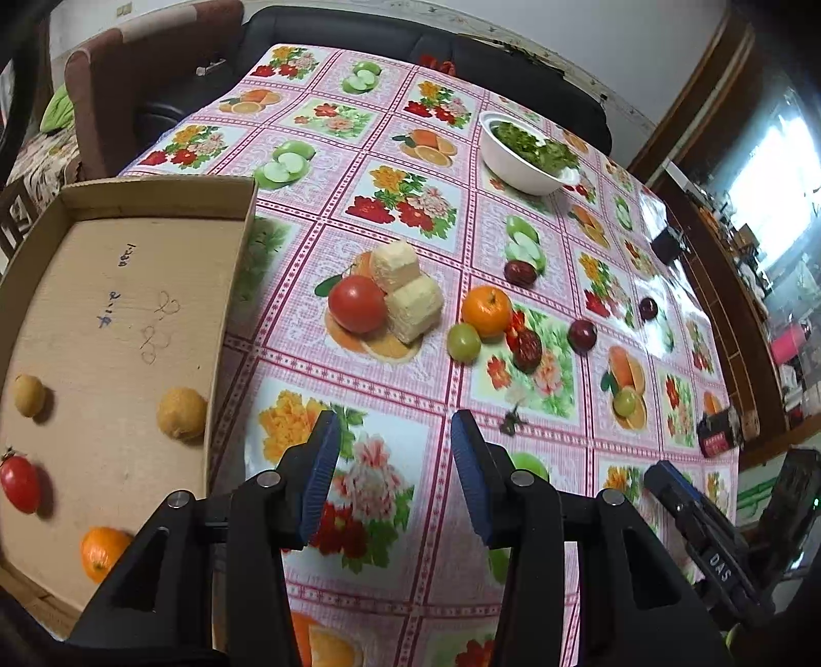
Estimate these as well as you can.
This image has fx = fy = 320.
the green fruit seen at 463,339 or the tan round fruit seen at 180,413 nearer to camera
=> the tan round fruit
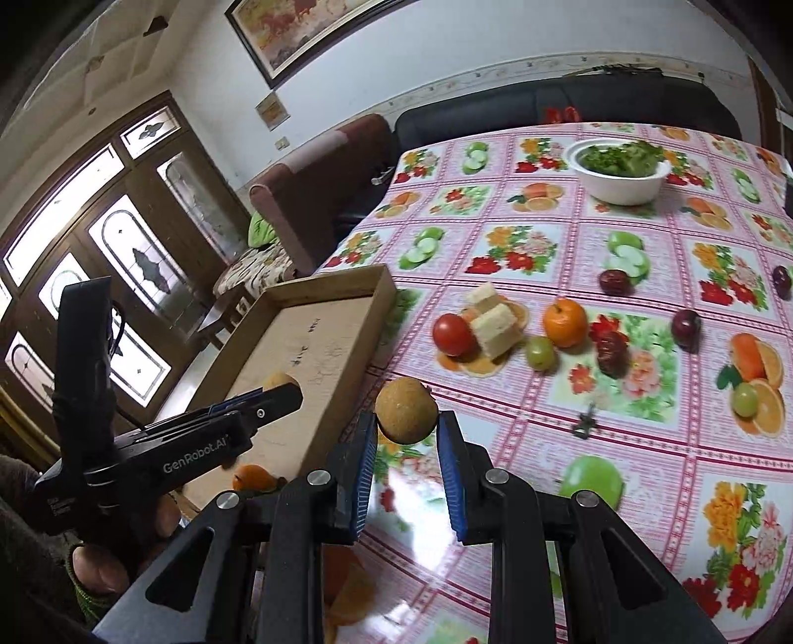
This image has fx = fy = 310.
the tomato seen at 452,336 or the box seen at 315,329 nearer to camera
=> the tomato
